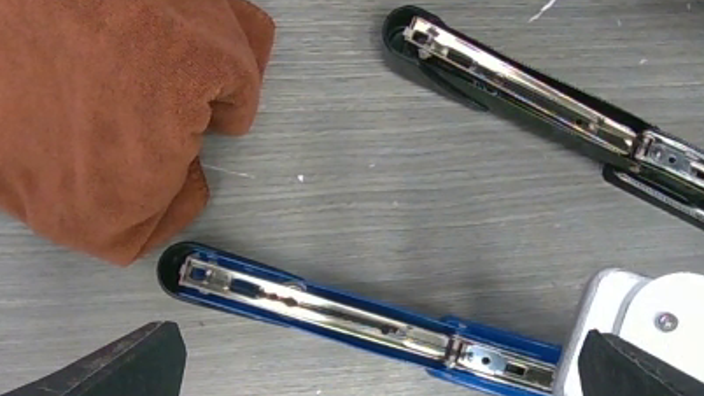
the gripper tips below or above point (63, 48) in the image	below
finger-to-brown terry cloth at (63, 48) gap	18.7 cm
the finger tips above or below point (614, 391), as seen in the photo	above
